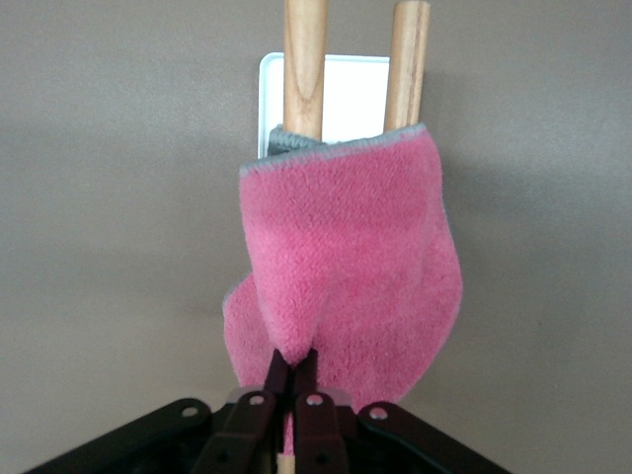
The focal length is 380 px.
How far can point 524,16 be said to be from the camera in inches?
9.74

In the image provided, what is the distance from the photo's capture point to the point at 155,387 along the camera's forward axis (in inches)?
12.36

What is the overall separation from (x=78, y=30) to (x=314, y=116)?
217 mm

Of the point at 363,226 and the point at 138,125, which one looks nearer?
the point at 363,226

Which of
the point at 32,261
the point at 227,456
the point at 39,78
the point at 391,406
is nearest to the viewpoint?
the point at 227,456

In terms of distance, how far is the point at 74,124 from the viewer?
26.6 centimetres

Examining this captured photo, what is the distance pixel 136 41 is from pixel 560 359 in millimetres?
392

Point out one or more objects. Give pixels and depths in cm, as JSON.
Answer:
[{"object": "sticks", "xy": [303, 60], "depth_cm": 13.1}, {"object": "cloth", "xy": [346, 276], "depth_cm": 14.8}, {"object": "tray", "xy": [346, 90], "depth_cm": 25.9}]

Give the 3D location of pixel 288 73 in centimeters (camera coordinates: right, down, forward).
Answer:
(-1.1, -5.9, 13.4)

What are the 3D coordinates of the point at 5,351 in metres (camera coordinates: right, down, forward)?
(-0.254, 0.089, 0.308)

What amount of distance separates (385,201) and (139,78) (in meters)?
0.210

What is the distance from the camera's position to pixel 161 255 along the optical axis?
288 millimetres

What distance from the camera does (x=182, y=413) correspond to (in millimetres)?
109

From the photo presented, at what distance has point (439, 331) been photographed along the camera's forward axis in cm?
17.2

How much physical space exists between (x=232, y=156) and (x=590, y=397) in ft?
1.123

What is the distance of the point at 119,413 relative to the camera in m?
0.320

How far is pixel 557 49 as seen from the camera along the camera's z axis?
0.826 feet

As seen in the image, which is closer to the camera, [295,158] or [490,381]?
[295,158]
